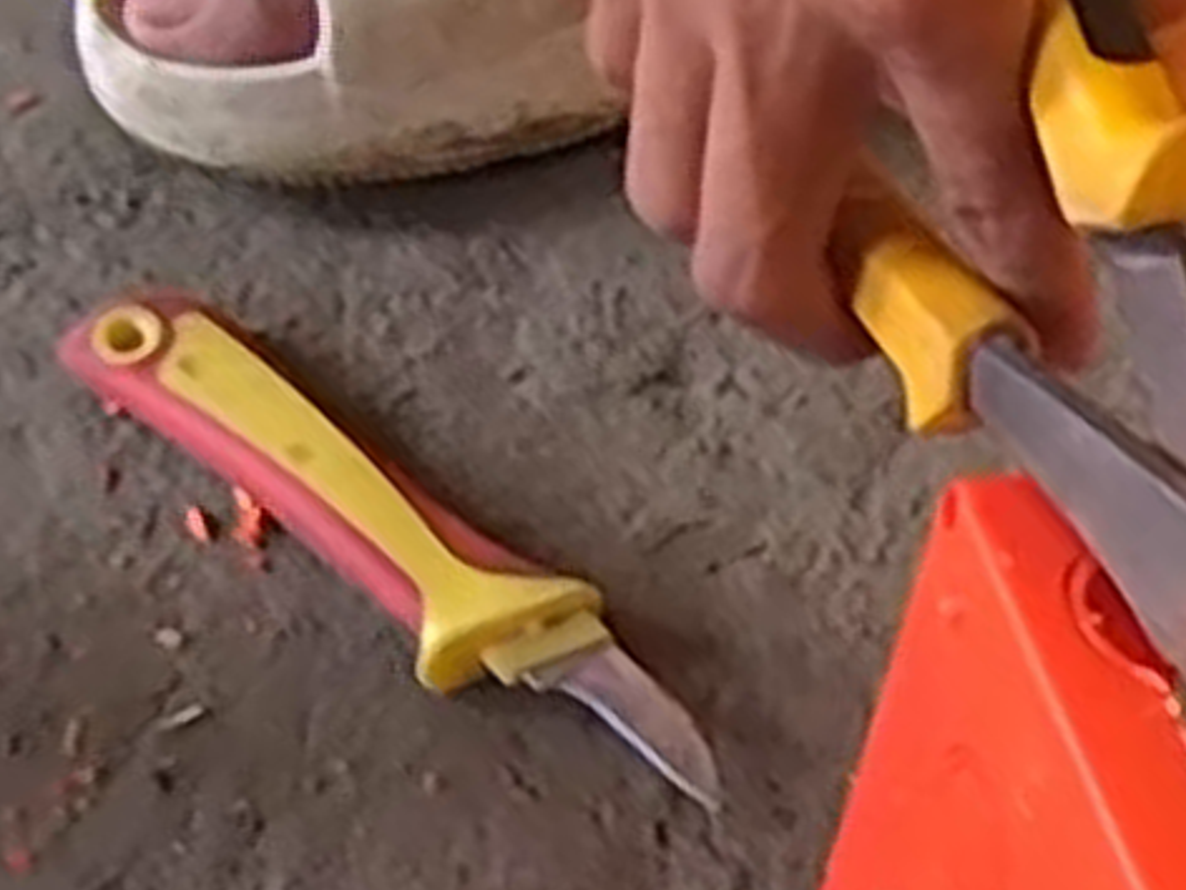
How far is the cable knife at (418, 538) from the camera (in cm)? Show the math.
Opposite edges: (78, 322), (721, 791)
Actual size across the line of sight ≈ 16.3 cm
Apparent size = √((721 − 78)² + (791 − 322)²) = 796 px
Focal length ≈ 1990 px
Distance from the camera = focal length × actual size / apparent size = 1990 × 16.3 / 796 = 40.8 cm
